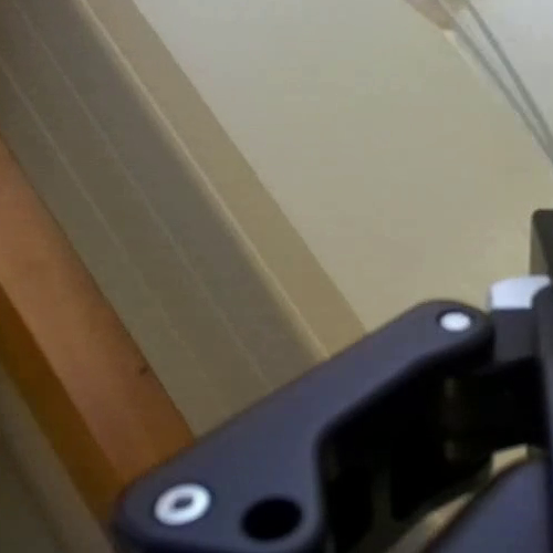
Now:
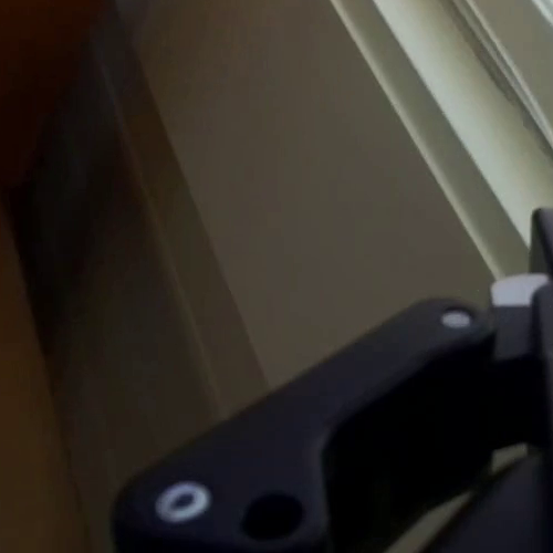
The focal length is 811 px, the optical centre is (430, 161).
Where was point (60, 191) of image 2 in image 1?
out of view
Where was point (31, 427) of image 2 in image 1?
out of view
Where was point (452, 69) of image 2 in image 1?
out of view
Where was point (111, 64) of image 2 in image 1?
out of view
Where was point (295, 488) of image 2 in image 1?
on the gripper
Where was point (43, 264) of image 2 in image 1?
out of view
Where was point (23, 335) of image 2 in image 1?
out of view
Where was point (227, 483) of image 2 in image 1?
on the gripper
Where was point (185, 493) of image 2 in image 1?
on the gripper
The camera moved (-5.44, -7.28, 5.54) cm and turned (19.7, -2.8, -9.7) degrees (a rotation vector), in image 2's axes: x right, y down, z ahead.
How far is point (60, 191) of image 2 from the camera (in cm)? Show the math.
In image 1: out of view, so can't triangulate
Estimated depth ≈ 63.6 cm
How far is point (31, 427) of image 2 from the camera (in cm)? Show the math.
In image 1: out of view, so can't triangulate
Estimated depth ≈ 38.4 cm
